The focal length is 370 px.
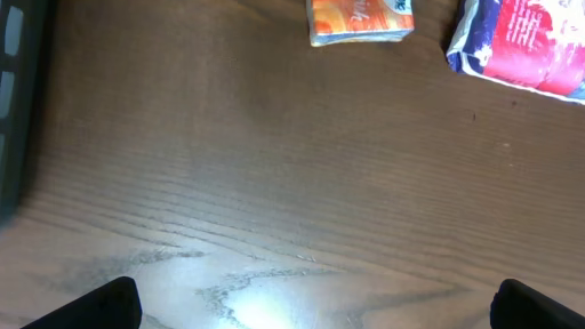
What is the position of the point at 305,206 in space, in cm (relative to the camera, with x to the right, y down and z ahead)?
(1.1, 3.3, 29.2)

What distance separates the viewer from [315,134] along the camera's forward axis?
28.9 centimetres

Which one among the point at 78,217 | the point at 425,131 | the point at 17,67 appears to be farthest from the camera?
the point at 425,131

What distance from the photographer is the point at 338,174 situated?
294mm

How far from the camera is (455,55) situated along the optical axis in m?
0.28

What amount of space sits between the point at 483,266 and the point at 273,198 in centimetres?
19.4

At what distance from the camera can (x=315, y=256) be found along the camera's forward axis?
296 millimetres

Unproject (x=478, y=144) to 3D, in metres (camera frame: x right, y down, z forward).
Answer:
(0.157, -0.017, 0.305)

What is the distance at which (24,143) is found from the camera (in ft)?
0.84

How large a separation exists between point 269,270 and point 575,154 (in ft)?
0.94

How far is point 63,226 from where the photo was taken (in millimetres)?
274

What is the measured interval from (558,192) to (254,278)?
0.28 metres

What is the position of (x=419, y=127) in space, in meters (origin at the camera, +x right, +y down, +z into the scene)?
(0.104, -0.030, 0.298)

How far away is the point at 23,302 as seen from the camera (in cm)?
27.4

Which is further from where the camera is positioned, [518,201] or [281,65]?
[518,201]

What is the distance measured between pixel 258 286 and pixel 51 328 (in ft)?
0.76

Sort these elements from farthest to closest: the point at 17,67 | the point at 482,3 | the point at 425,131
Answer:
the point at 425,131
the point at 482,3
the point at 17,67

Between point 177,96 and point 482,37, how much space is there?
0.716 ft

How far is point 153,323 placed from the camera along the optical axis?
0.936 ft

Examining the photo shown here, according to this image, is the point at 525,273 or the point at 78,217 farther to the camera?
the point at 525,273

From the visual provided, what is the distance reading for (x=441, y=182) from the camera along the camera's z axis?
0.997 feet

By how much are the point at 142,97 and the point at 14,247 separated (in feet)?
0.46

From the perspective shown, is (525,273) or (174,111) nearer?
(174,111)
